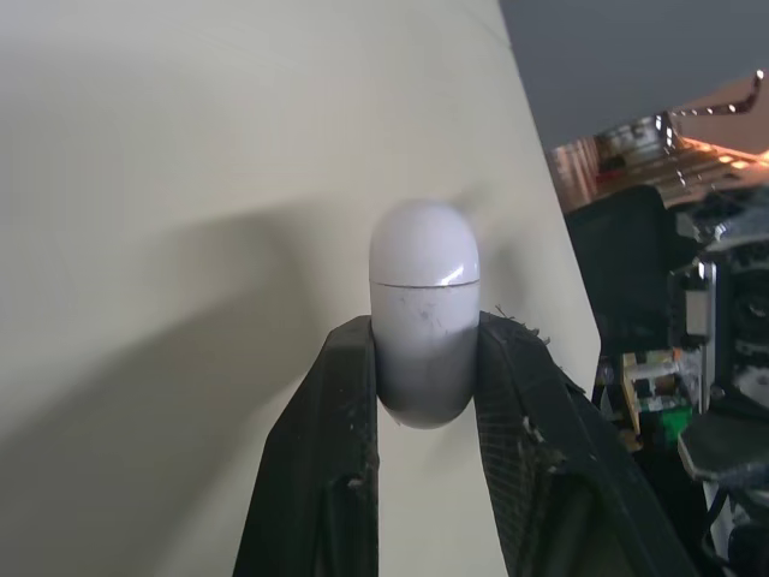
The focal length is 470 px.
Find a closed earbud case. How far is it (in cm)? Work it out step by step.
Location: (423, 307)
Edges: (424, 201), (424, 428)
Size in the image = 428 - 201 = 227 px
Actual size ≈ 4.2 cm
Depth = focal length · actual size / size in the image = 470 · 4.2 / 227 = 8.7 cm
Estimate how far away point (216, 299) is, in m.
0.113
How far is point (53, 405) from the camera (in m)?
0.081
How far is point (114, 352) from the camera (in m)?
0.091
